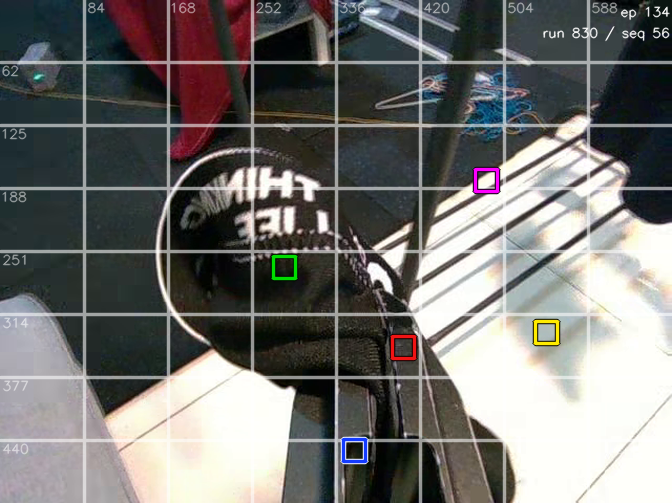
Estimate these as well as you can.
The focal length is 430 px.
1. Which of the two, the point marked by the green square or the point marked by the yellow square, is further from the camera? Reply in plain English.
I'd go with the point marked by the yellow square.
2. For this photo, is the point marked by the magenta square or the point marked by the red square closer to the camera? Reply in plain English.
I'd say the point marked by the red square.
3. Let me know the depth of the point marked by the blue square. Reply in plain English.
Roughly 6.5cm.
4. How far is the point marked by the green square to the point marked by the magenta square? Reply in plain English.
My estimate is 121.6cm.
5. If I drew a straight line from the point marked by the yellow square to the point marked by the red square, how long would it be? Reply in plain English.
It comes to 94.6cm.
